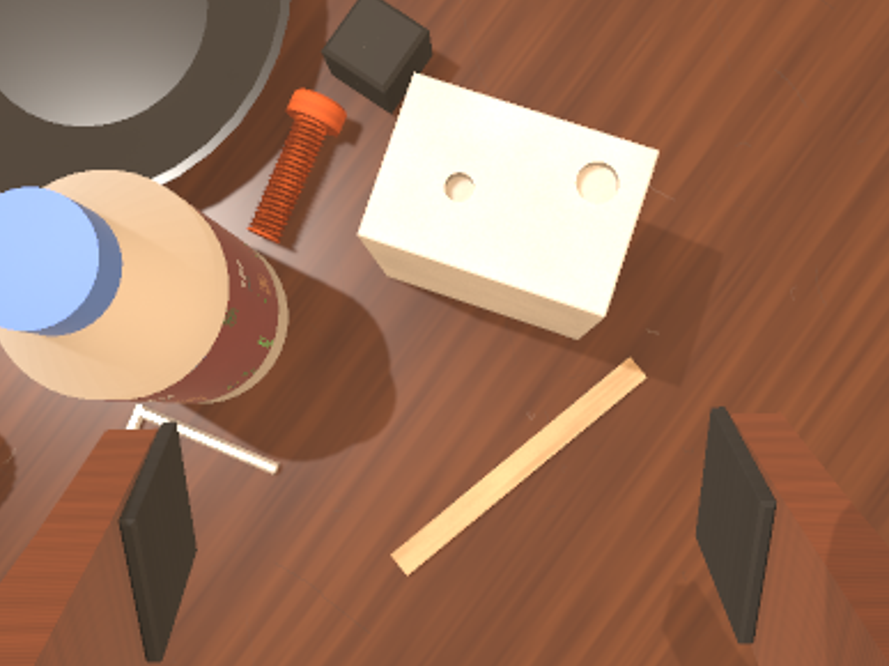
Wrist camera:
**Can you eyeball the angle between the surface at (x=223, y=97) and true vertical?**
About 58 degrees

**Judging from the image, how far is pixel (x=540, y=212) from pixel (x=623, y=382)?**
About 8.9 cm

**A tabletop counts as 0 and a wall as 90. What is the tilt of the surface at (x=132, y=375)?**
About 58 degrees

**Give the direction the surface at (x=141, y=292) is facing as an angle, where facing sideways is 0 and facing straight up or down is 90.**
About 32 degrees

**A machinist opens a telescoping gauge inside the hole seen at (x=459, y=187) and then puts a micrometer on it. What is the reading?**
About 0.8 cm

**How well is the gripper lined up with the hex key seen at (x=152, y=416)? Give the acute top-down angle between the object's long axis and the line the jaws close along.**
About 24 degrees

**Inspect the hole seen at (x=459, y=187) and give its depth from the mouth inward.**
About 0.5 cm

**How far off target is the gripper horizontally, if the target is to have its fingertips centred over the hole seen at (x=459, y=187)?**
About 6.5 cm

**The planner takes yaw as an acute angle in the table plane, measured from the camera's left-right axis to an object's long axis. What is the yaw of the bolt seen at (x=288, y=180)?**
About 67 degrees

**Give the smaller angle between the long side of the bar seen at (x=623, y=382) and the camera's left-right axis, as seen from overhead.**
About 39 degrees

